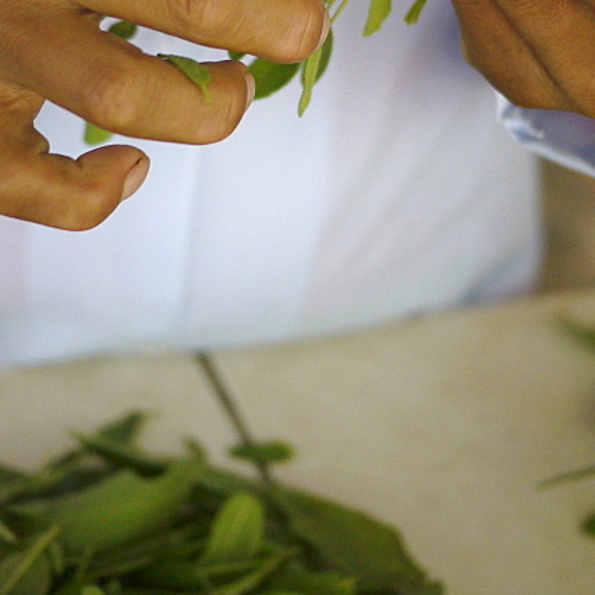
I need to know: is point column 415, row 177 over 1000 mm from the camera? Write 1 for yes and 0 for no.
0
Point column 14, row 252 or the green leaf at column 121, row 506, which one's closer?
the green leaf at column 121, row 506
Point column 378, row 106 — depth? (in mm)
688 mm
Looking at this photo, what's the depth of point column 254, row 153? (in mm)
661 mm
